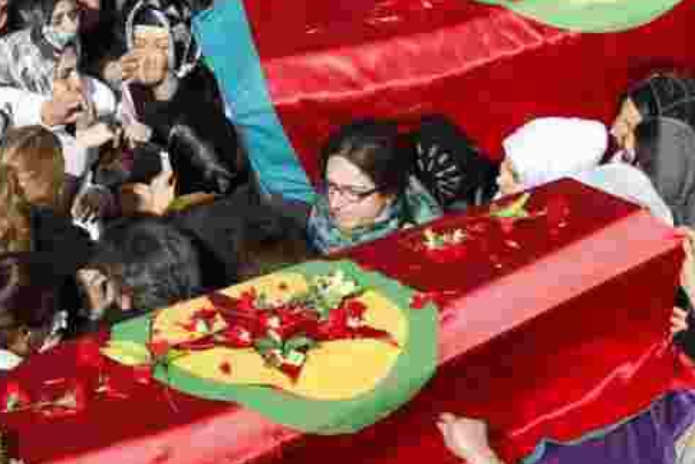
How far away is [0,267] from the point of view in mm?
5962

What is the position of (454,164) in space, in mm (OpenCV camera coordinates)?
(322, -203, 7167)

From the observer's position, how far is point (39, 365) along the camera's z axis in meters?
5.69

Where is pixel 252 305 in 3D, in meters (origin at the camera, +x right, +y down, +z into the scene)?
(-0.24, 0.18, 5.89)

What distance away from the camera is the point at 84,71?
8675 millimetres

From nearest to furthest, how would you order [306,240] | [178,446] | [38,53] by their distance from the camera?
1. [178,446]
2. [306,240]
3. [38,53]

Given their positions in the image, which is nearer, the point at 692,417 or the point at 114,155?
the point at 692,417

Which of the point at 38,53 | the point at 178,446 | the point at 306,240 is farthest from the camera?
the point at 38,53

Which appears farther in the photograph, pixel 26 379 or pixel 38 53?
pixel 38 53

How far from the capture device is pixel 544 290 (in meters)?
6.12

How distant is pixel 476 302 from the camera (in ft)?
19.7

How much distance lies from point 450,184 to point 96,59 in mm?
2186

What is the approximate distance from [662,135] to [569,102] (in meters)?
0.64

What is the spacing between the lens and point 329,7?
7.61 m

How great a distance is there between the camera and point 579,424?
6232 millimetres

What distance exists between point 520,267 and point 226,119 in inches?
73.4

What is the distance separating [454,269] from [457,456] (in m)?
0.50

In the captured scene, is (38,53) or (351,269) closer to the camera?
(351,269)

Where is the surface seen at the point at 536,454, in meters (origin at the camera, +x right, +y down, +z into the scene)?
(0.49, 0.57, 6.12)

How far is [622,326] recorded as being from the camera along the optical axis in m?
6.36

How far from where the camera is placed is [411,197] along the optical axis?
6.89 meters

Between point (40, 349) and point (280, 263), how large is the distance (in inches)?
28.4

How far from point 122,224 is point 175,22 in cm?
164
